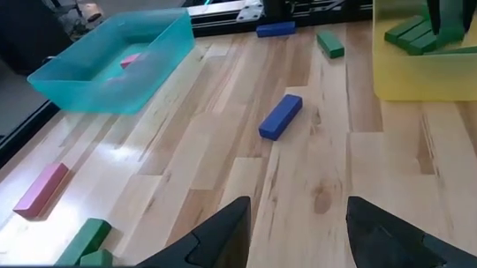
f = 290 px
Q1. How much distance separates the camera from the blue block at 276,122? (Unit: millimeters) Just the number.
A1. 362

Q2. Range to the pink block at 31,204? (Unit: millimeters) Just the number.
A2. 339

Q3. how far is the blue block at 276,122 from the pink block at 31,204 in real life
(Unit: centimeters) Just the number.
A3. 31.2

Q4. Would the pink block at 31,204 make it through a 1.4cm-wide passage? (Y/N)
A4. N

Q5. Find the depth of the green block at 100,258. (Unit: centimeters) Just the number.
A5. 27.1

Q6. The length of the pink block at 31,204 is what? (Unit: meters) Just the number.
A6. 0.075

